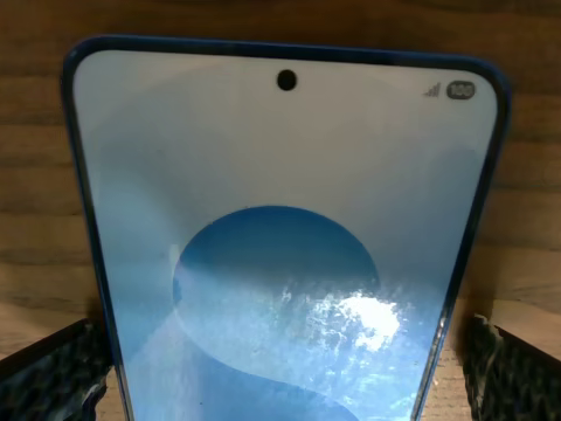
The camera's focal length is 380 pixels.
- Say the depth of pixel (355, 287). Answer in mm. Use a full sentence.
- Pixel (355, 287) appears at a camera distance of 79 mm.
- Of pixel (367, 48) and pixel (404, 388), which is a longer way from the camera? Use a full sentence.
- Comparing how far pixel (367, 48) and pixel (404, 388) are from the camera, the farther is pixel (404, 388).
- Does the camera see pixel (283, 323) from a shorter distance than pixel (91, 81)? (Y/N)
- N
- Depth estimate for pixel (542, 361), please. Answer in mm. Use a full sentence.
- The estimated depth of pixel (542, 361) from the camera is 73 mm.
